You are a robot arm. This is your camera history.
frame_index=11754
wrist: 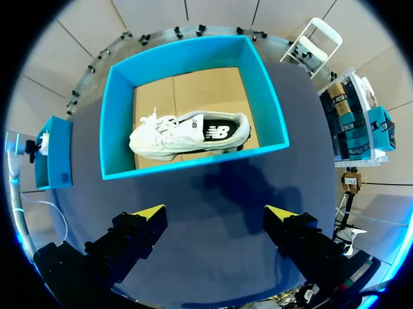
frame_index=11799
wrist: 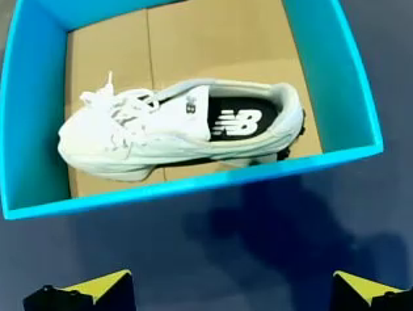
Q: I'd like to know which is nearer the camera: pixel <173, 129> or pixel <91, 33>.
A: pixel <173, 129>
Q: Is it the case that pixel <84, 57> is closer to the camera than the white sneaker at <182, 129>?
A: Nope.
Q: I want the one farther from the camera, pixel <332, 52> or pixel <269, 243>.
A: pixel <269, 243>
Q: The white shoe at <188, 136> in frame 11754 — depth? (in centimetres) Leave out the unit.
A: 24.4
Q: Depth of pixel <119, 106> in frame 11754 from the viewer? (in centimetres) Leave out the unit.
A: 28.0
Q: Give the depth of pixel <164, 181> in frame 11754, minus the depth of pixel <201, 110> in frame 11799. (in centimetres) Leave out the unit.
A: 10.2
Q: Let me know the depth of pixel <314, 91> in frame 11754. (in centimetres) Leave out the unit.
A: 38.0
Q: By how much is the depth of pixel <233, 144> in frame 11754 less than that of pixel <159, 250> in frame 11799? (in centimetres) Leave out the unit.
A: 8.4
